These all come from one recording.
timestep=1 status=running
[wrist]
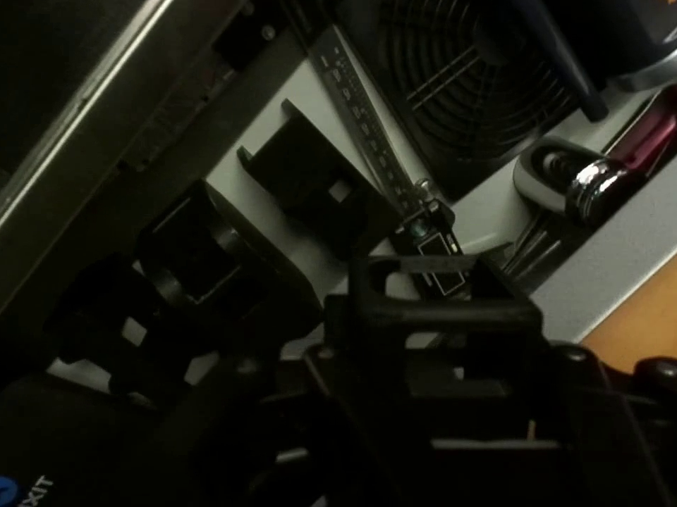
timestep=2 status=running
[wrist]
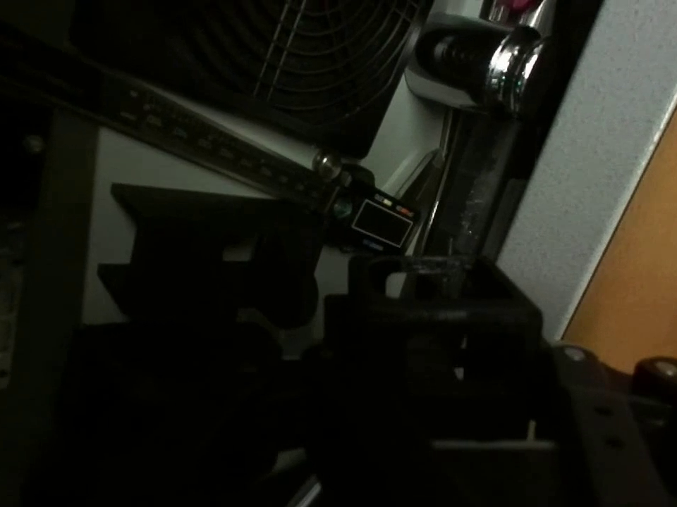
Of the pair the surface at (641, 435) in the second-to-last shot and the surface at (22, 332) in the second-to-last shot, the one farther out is the surface at (22, 332) in the second-to-last shot.
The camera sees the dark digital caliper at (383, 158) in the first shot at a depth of 27 cm.
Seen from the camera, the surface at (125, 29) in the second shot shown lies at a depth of 15 cm.
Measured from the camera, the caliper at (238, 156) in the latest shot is 20 cm away.
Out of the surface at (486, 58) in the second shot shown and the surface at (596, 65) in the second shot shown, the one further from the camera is the surface at (486, 58) in the second shot shown.
